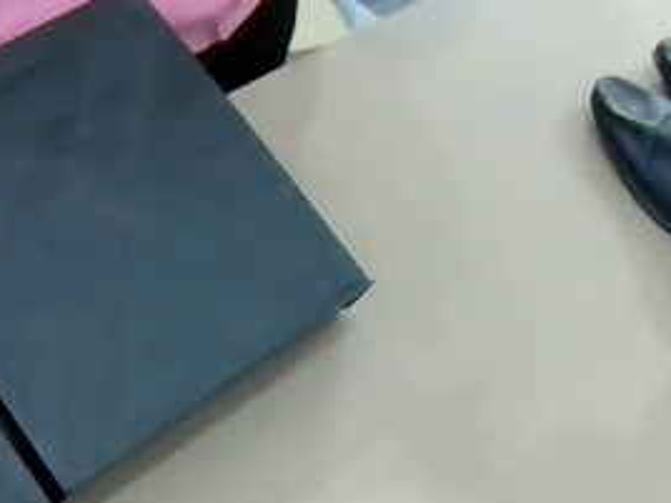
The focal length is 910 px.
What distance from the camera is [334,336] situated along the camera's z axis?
581 millimetres

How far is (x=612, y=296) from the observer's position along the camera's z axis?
0.623 meters

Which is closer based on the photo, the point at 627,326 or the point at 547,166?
the point at 627,326

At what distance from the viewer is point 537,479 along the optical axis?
0.541m

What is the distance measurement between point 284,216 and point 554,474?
0.756ft

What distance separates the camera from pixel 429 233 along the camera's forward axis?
0.635 metres

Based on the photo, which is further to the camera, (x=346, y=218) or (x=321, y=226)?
(x=346, y=218)

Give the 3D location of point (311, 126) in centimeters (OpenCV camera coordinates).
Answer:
(-1.7, -9.4, 67.7)

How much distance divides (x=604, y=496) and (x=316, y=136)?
1.073ft

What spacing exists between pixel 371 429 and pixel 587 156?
0.293m

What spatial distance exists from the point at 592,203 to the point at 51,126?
392 millimetres

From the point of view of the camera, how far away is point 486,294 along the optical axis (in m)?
0.612

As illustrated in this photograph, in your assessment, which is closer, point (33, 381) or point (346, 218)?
point (33, 381)

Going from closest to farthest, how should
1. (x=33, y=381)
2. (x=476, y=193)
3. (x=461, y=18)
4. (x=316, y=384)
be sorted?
(x=33, y=381)
(x=316, y=384)
(x=476, y=193)
(x=461, y=18)

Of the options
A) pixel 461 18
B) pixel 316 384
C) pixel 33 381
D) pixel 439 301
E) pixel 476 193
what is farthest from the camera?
pixel 461 18

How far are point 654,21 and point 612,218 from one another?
253 millimetres

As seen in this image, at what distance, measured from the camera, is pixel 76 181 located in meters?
0.506

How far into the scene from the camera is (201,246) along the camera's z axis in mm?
514

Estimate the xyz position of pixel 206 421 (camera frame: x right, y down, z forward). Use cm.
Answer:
(-7.7, 10.3, 53.8)

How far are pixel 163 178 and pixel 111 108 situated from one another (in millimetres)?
56

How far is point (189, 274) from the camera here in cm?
50.6

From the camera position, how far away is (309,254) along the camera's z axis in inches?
20.88

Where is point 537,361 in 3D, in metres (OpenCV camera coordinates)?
(0.134, 0.071, 0.587)
